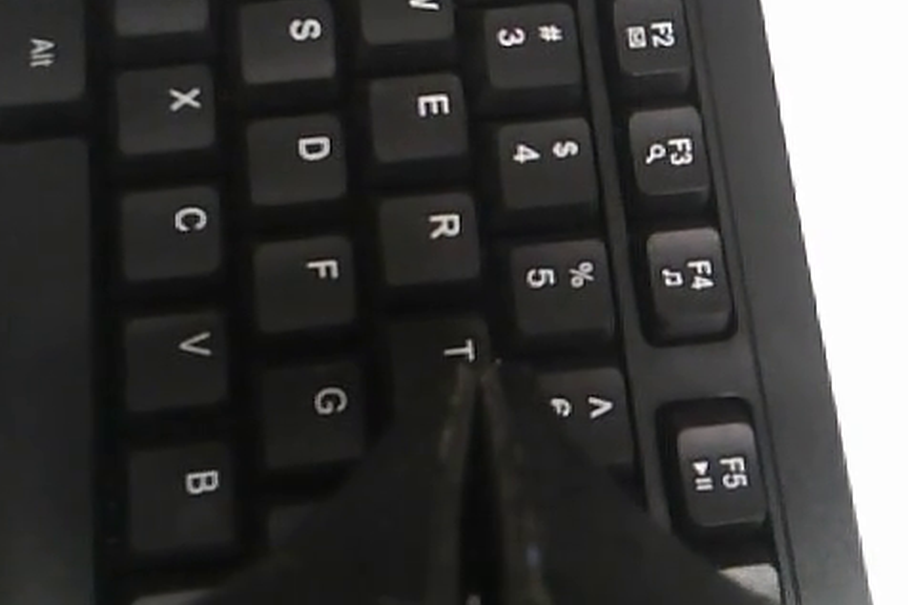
jaw tips to the keyboard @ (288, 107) forward along the gripper's pointing direction	1.6 in
lateral move to align with the keyboard	1.1 in left
Cam-frame gripper up/down to face the keyboard	Up
